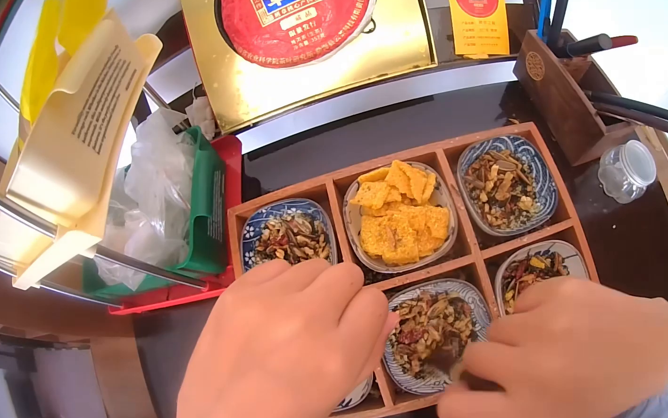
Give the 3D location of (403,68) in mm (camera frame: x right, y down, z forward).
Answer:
(76, -170, 314)

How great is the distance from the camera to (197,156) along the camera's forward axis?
0.936ft

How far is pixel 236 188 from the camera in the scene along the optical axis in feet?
1.142

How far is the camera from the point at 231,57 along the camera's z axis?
307 mm

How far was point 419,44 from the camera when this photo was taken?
29.5cm

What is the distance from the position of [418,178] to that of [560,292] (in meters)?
0.169

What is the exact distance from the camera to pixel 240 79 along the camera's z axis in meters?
0.325

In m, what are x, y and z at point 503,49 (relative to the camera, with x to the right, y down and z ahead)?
(0.225, -0.232, 0.314)

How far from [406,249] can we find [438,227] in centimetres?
3.5

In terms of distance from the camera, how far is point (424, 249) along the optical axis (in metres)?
0.234

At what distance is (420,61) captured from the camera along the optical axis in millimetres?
307

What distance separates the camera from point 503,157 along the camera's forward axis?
9.79 inches

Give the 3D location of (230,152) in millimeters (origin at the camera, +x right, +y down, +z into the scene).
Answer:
(-144, -76, 377)

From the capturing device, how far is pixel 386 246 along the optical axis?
0.734ft
